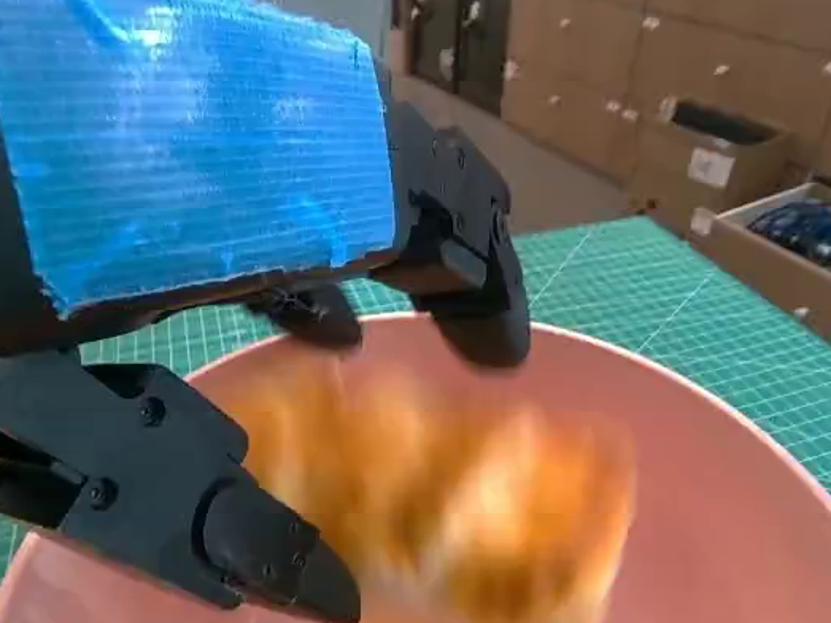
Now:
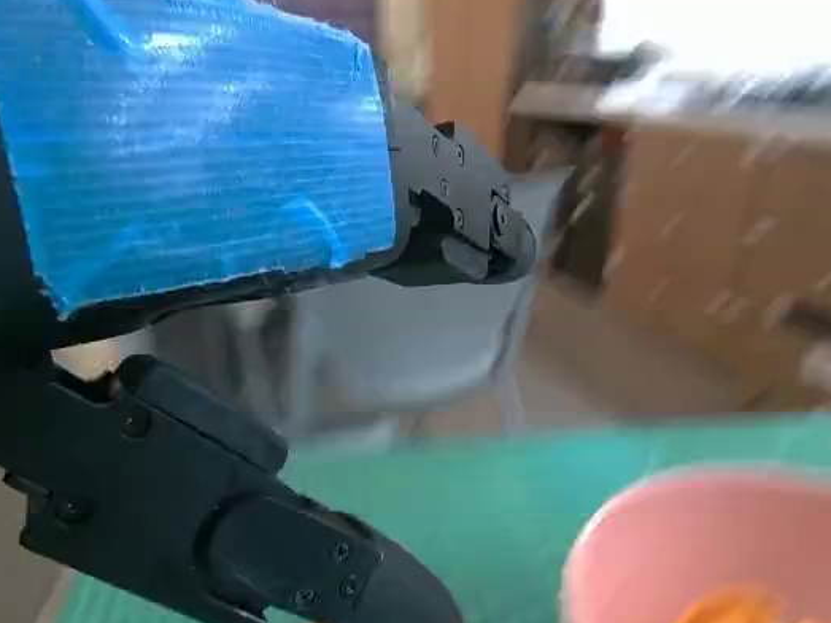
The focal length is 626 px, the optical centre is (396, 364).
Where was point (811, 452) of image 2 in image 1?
[592, 260]
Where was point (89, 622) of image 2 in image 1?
out of view
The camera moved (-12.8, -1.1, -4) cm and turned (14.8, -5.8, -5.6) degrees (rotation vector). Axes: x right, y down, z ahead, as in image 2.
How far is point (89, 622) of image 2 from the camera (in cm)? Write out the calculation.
Match in image 1: out of view, so can't triangulate
Estimated depth: about 29.4 cm
